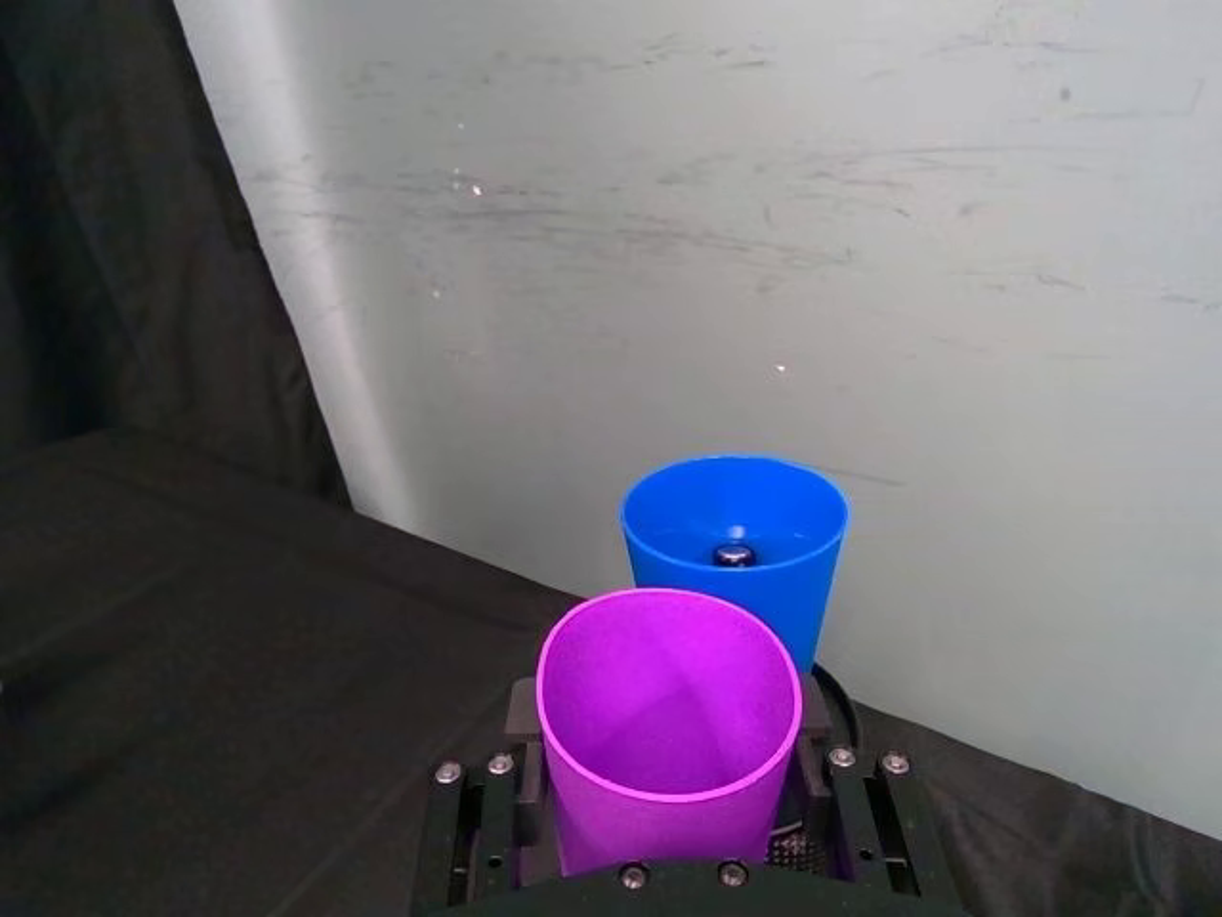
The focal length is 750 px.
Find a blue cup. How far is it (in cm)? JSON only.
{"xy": [701, 514], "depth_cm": 24.6}
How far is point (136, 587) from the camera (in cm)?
51.0
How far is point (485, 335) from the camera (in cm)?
84.1
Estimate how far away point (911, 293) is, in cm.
56.8
